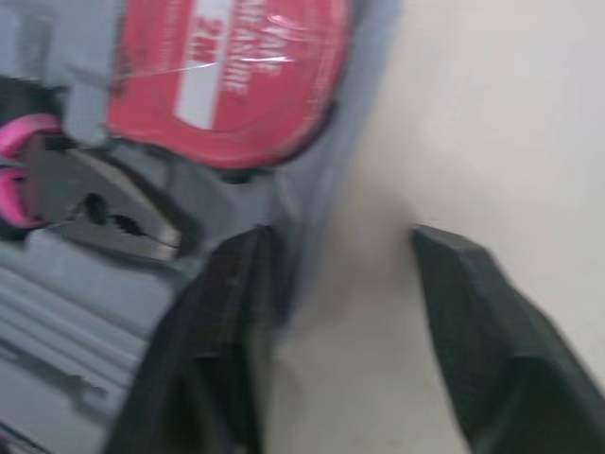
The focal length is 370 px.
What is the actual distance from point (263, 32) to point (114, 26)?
0.04 m

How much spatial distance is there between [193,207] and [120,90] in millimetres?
36

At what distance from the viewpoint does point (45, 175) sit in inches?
4.29

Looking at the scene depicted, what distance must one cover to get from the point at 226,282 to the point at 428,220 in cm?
5.9

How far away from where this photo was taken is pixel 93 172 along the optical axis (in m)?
0.10

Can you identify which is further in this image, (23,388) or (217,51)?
(23,388)

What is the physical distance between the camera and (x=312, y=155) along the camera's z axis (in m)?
0.09

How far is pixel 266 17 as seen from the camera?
0.08m

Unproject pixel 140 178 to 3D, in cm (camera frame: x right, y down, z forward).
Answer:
(-4.7, -1.5, 10.7)

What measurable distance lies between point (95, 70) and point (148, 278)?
0.195ft

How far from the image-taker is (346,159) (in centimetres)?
9.4

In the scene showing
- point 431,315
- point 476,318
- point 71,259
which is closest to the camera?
point 476,318

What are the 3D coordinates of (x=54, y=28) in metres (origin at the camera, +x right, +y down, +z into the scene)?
(-0.072, -0.058, 0.106)

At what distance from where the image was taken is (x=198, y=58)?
86 mm

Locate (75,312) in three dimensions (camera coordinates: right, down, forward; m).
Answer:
(-0.073, 0.026, 0.118)

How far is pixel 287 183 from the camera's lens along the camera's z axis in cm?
9.7

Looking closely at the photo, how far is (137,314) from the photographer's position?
0.11m

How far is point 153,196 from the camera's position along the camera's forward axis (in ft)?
0.34

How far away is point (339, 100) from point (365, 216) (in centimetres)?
3.2

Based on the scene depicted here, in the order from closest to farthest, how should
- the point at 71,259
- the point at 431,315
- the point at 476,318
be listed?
the point at 476,318
the point at 431,315
the point at 71,259

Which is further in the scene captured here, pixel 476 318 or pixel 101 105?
pixel 101 105

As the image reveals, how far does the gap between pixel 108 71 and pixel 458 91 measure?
93mm
